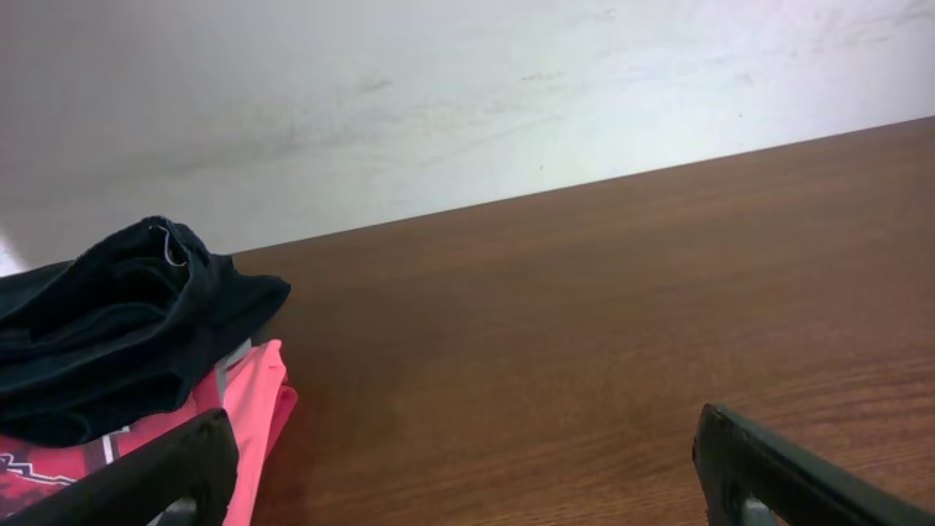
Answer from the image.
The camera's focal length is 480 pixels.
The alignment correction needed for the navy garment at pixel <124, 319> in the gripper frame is 16.2cm left and 4.9cm down.
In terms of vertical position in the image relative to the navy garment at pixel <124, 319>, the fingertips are further down.
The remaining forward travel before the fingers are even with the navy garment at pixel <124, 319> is 11.6cm.
